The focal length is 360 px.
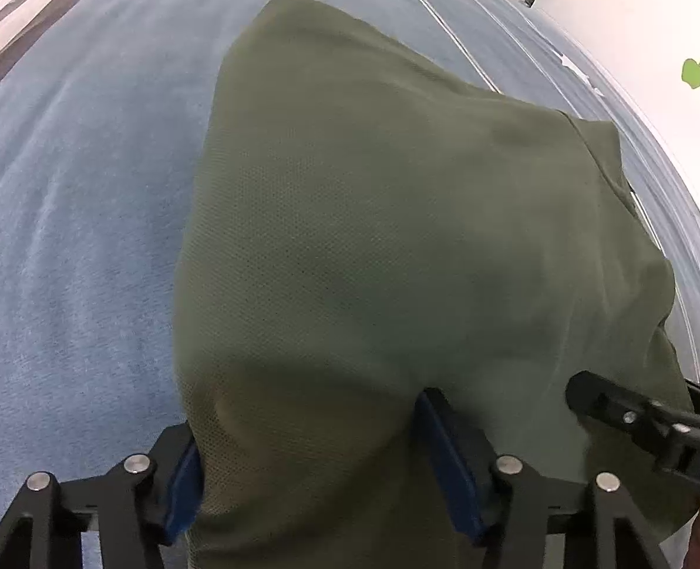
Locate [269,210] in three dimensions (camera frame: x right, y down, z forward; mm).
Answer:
(-23, -21, 98)

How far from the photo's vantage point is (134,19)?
19.3cm

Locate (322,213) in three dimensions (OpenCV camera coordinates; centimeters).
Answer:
(-0.8, -2.0, 10.3)

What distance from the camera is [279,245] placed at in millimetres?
97

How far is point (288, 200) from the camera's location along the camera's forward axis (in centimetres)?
10.1

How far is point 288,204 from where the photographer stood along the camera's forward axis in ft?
0.329

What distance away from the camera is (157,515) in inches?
2.20

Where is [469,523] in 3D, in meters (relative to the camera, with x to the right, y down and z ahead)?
(0.027, 0.052, 0.064)

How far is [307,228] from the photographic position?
0.100m

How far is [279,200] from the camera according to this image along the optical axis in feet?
0.328

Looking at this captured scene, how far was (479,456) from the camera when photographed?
0.259 feet

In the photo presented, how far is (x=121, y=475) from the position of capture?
0.062 m
